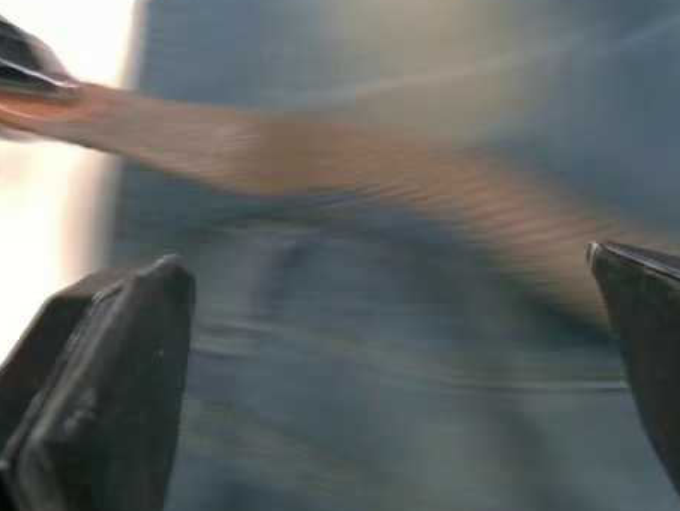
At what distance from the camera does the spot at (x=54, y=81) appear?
177 millimeters
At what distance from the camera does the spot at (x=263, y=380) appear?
194 millimeters
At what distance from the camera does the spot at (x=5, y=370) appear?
64 millimeters
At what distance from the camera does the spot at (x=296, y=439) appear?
183 millimeters
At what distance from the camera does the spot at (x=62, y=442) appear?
61 millimeters
